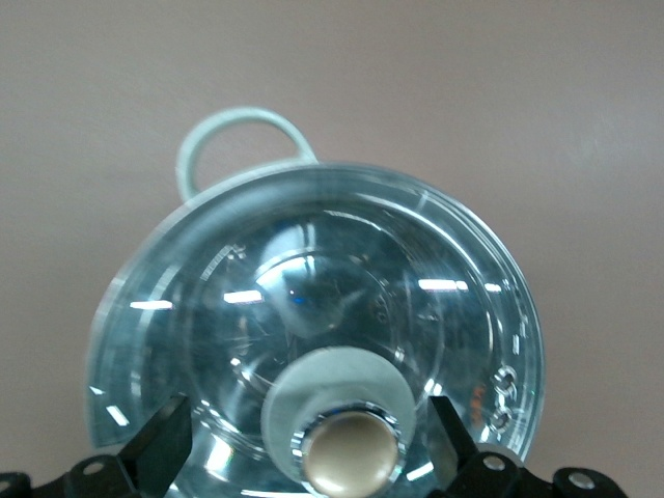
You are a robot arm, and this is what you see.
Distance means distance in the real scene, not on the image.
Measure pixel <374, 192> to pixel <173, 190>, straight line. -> Roughly 7.3 inches
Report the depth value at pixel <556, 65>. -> Roughly 13.6 inches
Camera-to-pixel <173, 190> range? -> Roughly 12.5 inches
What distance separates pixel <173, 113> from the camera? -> Roughly 12.2 inches
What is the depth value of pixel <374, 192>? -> Roughly 8.0 inches
